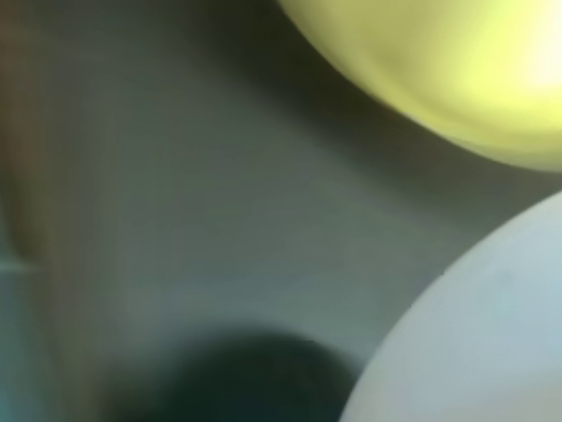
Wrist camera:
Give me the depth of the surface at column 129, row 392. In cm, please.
About 25cm
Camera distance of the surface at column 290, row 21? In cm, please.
About 25cm
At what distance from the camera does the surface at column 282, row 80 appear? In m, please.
About 0.25m
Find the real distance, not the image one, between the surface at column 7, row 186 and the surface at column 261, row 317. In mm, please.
About 104mm
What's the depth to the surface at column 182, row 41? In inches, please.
About 10in
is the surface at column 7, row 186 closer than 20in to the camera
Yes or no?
Yes
